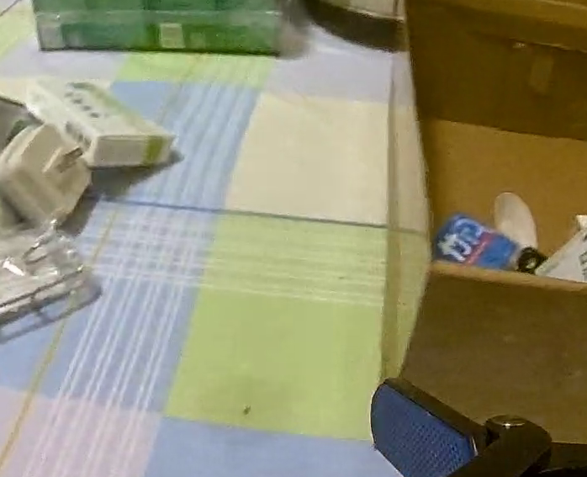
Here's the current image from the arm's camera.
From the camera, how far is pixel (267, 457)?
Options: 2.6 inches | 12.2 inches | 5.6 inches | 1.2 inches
12.2 inches
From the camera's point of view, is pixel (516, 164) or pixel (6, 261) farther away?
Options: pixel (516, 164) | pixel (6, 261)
pixel (516, 164)
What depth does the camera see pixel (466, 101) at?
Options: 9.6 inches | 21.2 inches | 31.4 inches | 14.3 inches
21.2 inches
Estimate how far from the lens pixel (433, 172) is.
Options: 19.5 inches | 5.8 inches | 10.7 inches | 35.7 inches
19.5 inches
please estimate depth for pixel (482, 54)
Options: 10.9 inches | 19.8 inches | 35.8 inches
19.8 inches
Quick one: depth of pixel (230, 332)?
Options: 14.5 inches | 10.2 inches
14.5 inches
